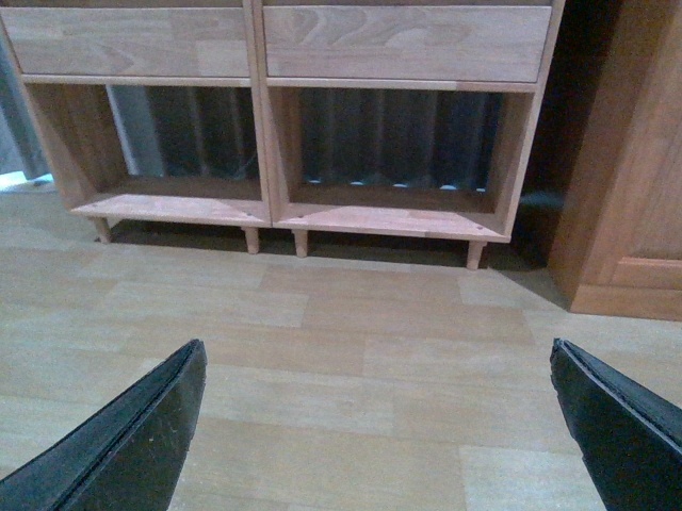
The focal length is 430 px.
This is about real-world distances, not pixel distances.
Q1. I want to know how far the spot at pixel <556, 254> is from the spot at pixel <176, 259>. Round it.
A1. 0.96 m

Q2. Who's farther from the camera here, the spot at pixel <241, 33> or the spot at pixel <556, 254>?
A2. The spot at pixel <556, 254>

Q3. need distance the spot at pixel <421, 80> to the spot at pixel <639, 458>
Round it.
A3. 0.89 m

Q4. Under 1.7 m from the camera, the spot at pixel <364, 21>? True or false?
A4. True

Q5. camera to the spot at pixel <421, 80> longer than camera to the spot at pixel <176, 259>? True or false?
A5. False

